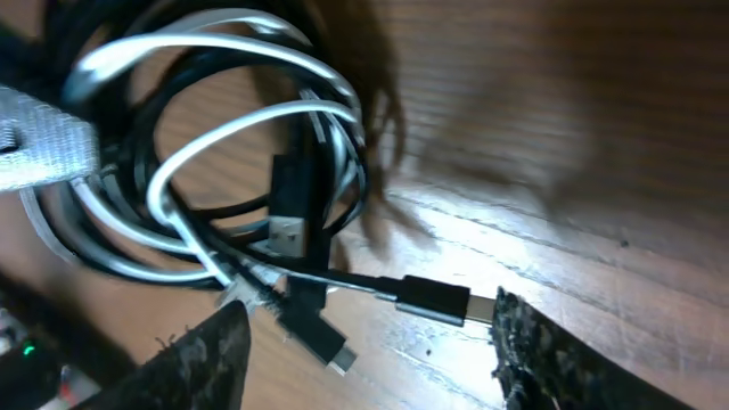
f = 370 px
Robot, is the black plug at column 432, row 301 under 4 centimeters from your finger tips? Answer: Yes.
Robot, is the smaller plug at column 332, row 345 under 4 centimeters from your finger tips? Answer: Yes.
